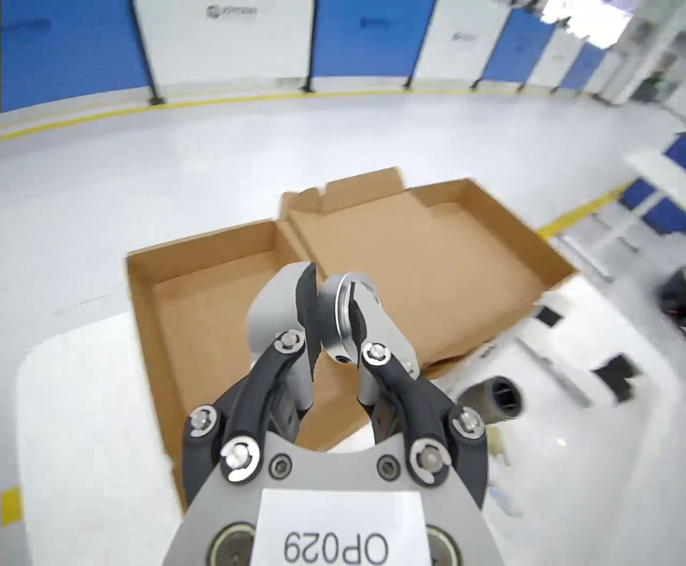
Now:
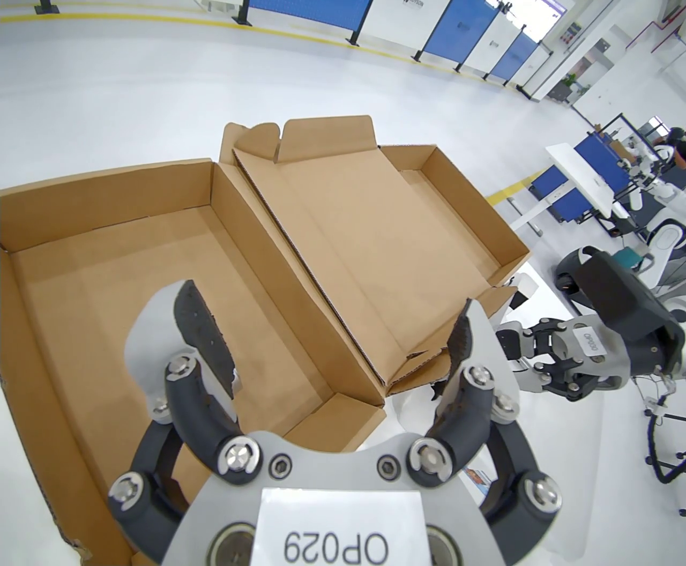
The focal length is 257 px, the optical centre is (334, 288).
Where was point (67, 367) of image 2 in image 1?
[178, 356]
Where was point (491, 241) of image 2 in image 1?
[536, 263]
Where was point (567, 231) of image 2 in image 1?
[671, 244]
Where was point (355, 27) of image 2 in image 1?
[409, 73]
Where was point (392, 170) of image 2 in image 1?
[419, 208]
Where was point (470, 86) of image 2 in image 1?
[538, 102]
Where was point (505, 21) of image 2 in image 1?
[565, 34]
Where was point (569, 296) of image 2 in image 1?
[679, 321]
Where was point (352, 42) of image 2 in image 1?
[407, 86]
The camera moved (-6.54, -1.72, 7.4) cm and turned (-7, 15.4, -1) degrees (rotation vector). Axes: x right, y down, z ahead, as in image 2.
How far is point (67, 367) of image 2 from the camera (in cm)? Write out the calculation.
Same point in image 1: (178, 356)
Lens distortion: too large to triangulate
Estimated depth ≈ 19.7 cm
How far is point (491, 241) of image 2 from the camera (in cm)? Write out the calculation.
Same point in image 1: (536, 263)
Lens distortion: too large to triangulate
Estimated depth ≈ 56.5 cm
